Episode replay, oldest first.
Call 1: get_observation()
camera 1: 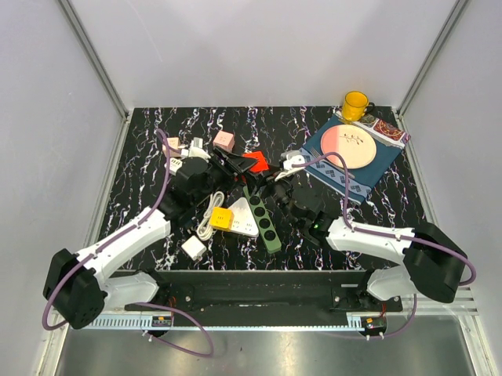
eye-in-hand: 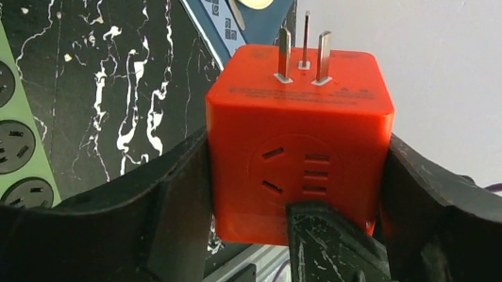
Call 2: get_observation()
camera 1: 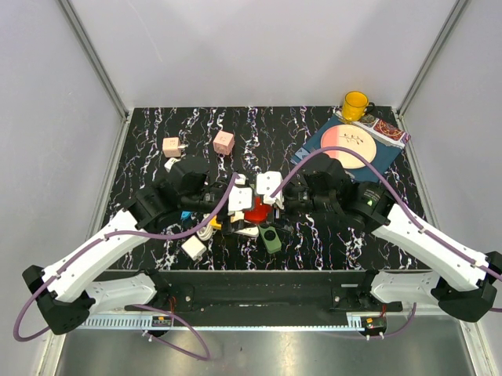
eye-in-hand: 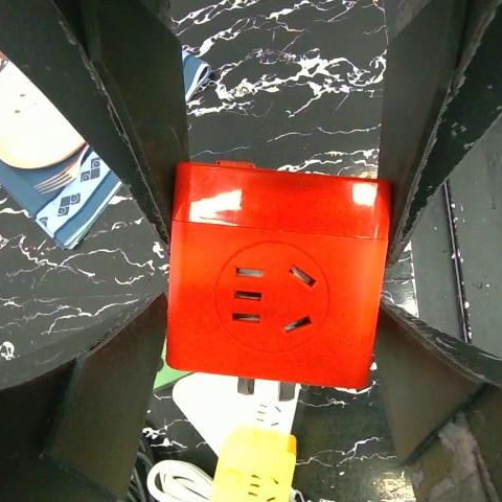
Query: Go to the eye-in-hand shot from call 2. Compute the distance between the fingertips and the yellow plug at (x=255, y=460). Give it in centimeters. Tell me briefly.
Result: approx 21.6 cm
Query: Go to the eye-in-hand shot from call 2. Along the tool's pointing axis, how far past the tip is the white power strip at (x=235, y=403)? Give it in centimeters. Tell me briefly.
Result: 5.8 cm in the pointing direction.
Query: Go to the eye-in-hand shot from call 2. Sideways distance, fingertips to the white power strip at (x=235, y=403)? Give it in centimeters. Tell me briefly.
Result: 3.4 cm to the left, roughly.
